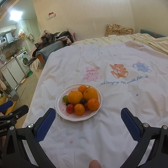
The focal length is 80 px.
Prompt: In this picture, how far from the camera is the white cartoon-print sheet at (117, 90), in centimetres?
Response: Estimated at 32.1 centimetres.

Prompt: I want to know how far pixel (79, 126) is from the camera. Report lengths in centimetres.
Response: Estimated at 24.9 centimetres.

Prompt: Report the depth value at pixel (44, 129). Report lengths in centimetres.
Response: Somewhere near 7.4 centimetres.

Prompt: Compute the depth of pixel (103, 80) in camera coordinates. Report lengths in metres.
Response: About 0.393 metres from the camera.

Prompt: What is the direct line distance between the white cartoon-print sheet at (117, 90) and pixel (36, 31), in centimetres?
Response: It's about 375.9 centimetres.

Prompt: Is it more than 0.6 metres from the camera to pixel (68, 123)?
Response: No.

